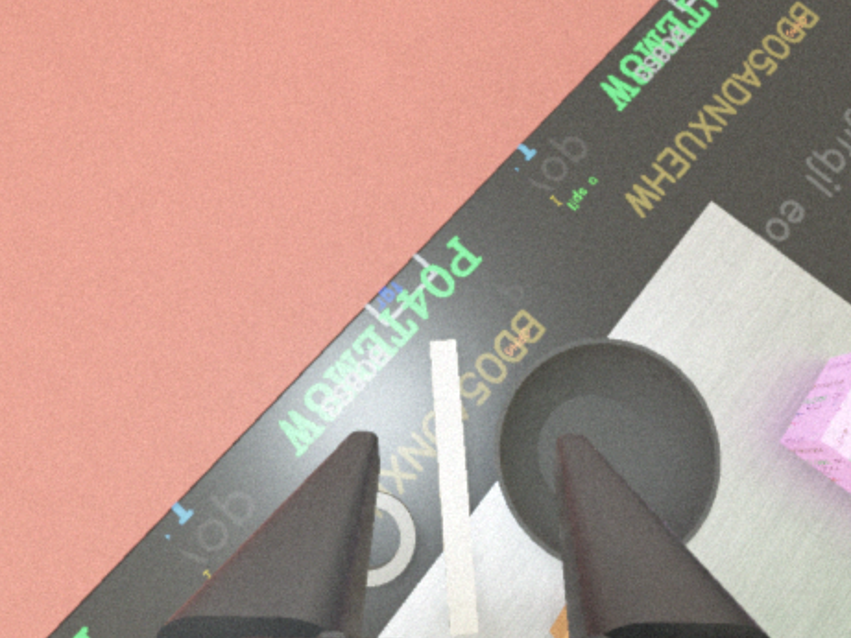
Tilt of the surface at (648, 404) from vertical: 51°
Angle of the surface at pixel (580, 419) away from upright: 90°
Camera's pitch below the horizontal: 79°
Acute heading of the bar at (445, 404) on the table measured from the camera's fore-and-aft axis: 5°
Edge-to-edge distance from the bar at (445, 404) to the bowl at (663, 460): 2 cm
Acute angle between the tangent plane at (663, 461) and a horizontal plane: 36°
